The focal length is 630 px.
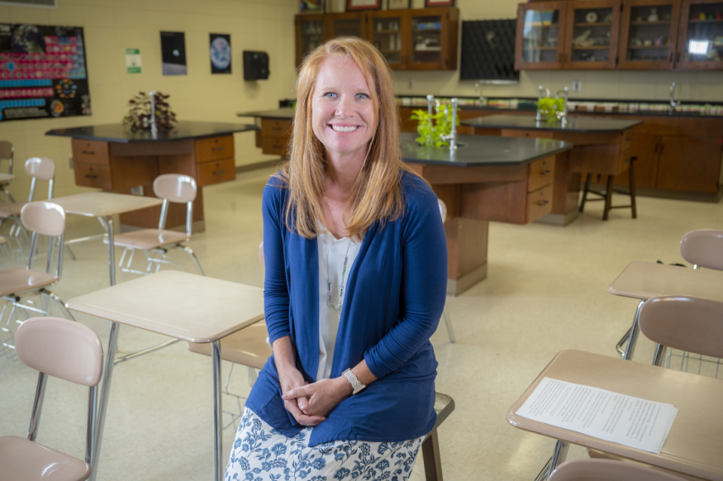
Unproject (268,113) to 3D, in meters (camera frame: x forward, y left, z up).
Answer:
(7.51, 1.11, 1.52)

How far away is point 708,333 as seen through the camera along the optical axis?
1.87m

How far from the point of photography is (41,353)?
1.72 meters

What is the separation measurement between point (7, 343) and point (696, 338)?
328 cm

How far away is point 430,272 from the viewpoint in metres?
1.51

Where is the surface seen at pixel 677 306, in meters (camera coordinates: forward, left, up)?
(1.90, -0.94, -0.20)

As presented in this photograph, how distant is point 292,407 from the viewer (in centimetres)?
150

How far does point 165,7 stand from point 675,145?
19.9ft

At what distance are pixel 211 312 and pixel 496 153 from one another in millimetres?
2504

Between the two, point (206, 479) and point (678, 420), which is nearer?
point (678, 420)

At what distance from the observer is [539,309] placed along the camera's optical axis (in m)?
3.93

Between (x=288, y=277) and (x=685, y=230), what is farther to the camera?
(x=685, y=230)

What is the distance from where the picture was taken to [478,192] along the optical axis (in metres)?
4.04

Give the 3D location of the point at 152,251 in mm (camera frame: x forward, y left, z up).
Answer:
(5207, 1747, -93)

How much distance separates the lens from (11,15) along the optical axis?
19.6ft

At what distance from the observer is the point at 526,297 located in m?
4.14

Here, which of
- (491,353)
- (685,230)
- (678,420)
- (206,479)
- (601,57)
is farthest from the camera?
(601,57)

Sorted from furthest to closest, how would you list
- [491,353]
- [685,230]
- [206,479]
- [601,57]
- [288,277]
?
[601,57] → [685,230] → [491,353] → [206,479] → [288,277]

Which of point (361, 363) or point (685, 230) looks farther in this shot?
point (685, 230)

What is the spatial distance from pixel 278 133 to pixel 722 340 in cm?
614

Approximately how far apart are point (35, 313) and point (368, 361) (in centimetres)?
300

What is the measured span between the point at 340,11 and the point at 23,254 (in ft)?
19.7

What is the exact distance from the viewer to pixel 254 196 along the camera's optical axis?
740cm
